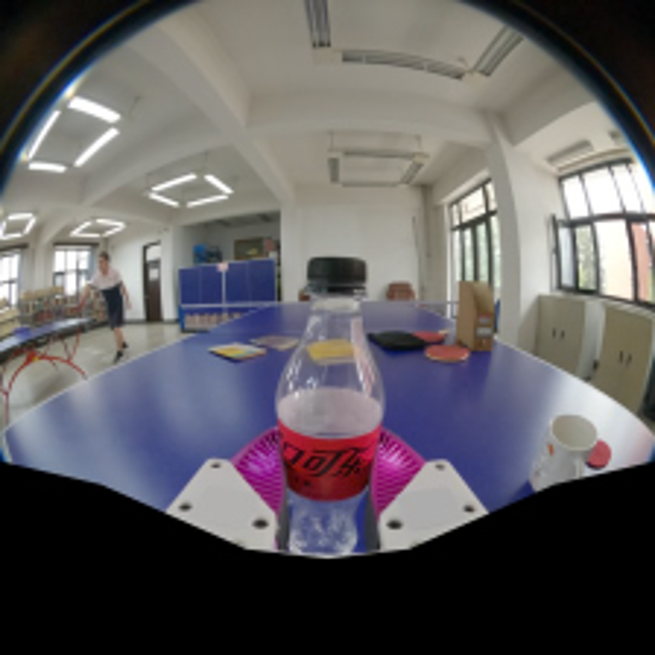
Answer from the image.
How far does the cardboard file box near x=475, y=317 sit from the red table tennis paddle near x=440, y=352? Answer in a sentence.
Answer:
It comes to 0.196 metres.
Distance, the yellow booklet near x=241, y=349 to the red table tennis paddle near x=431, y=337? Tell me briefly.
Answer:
Close to 0.785 metres.
